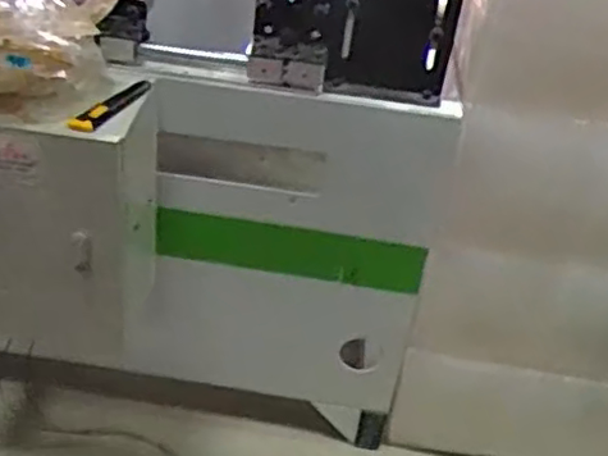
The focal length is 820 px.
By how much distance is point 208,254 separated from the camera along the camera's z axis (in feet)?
4.490

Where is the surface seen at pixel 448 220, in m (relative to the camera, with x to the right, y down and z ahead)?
(0.231, -0.011, 1.317)

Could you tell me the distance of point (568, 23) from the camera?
47.36 inches

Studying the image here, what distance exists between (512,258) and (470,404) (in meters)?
0.328

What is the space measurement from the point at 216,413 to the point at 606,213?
2.688 feet

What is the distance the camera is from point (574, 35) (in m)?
1.214

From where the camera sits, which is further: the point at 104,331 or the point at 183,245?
the point at 183,245

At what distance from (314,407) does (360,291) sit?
29.5cm

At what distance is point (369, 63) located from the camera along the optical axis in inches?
46.72

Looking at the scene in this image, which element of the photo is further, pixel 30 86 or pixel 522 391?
pixel 522 391

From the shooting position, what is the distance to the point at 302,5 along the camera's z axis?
46.20 inches

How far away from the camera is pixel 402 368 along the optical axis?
1.488 meters

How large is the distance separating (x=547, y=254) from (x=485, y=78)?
0.303 metres

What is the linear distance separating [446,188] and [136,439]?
73.4 centimetres

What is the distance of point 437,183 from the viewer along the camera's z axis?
50.26 inches

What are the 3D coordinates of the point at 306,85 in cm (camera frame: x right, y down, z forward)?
(0.4, -21.0, 120.2)

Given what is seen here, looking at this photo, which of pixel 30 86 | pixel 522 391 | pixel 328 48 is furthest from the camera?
pixel 522 391

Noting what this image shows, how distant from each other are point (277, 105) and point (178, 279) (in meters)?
0.368

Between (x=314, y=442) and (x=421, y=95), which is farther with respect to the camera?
(x=314, y=442)

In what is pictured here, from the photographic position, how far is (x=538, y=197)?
1288 millimetres

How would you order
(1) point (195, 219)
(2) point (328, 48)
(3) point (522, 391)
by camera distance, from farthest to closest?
(3) point (522, 391)
(1) point (195, 219)
(2) point (328, 48)

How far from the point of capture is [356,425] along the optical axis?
155.0 cm

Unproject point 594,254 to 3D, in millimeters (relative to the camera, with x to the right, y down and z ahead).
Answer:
(469, 42, 1341)
